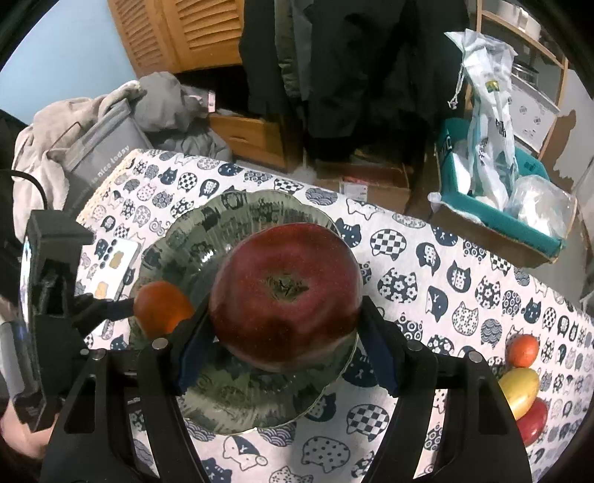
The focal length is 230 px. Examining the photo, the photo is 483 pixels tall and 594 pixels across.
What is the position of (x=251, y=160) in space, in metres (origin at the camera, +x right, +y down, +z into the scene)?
(-0.137, -0.309, 0.846)

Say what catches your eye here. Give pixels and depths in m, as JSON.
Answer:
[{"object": "cat-print tablecloth", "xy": [463, 268], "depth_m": 0.204}]

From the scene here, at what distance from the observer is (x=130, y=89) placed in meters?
0.440

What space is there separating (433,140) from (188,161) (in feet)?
1.678

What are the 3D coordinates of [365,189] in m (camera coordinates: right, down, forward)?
(0.207, -0.134, 0.568)

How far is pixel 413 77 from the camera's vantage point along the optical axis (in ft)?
1.043

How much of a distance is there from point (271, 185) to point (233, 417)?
0.279m

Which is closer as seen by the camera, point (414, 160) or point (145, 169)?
point (145, 169)

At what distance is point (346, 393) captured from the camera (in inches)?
6.34

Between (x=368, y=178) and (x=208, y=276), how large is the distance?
0.541 metres

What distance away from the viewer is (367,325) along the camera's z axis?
88mm

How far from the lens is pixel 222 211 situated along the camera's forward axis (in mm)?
296

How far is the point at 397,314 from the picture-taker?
0.188 m

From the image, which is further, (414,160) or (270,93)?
(414,160)

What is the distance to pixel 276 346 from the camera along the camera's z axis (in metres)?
0.076

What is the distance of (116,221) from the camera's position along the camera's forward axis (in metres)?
0.333

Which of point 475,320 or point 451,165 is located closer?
point 475,320

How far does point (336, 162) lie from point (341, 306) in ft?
2.211
